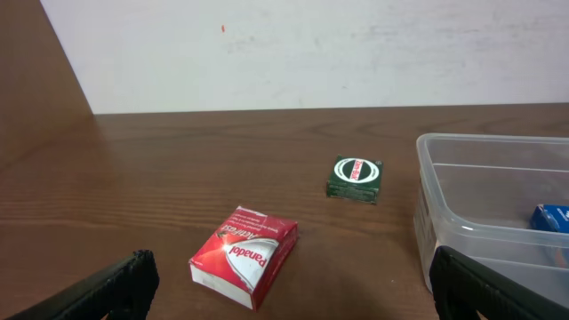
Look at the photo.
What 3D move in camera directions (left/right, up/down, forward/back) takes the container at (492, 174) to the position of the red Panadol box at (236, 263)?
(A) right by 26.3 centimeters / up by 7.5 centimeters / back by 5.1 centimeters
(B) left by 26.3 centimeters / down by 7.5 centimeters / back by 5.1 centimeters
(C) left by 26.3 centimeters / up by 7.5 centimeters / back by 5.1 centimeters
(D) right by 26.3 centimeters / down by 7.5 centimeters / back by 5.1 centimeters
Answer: (B)
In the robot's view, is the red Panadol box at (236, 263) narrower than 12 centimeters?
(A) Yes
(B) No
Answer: (A)
